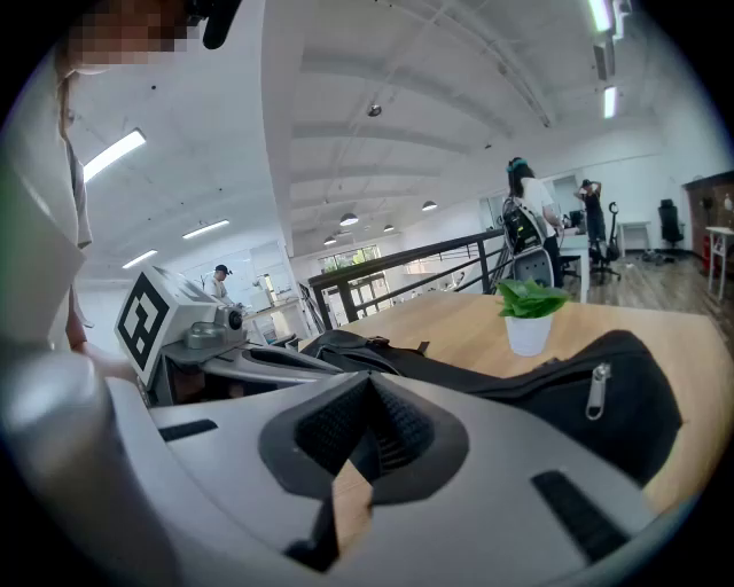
Which of the two, the spot at x=440, y=405 or the spot at x=237, y=327, is further from the camera? Reply in plain English.

I think the spot at x=237, y=327.

please estimate depth for the spot at x=271, y=267
(in cm) Reply in plain English.

Roughly 466.8 cm from the viewpoint.

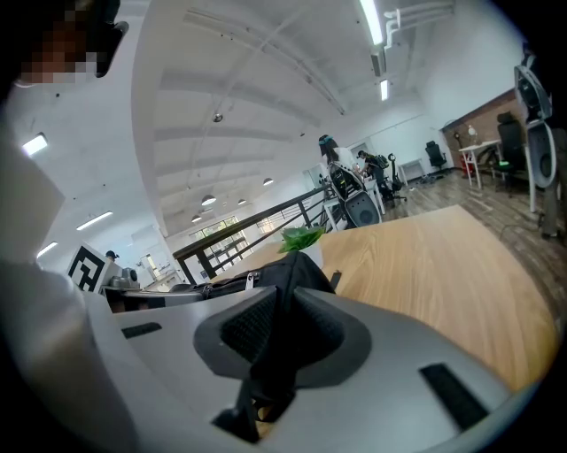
Which of the two, the spot at x=251, y=158 or the spot at x=334, y=177, is further from the camera? Reply in plain English.

I think the spot at x=251, y=158.

please estimate depth for the spot at x=330, y=125
(in cm) Reply in plain English.

Roughly 437.2 cm from the viewpoint.

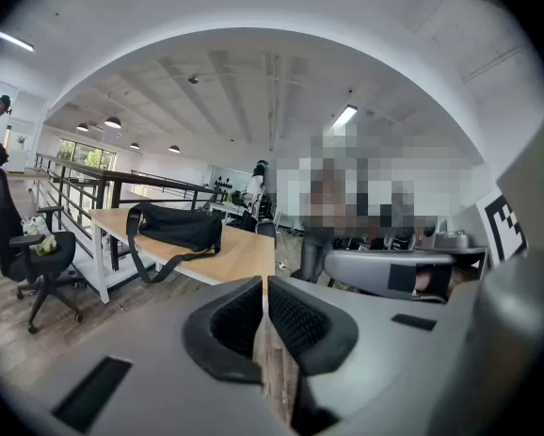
Which of the two, the spot at x=296, y=122 or the spot at x=218, y=244, is further from the camera? Reply in plain English.

I think the spot at x=296, y=122.

please estimate depth for the spot at x=271, y=142
(in cm) Reply in plain English.

Roughly 493.5 cm from the viewpoint.

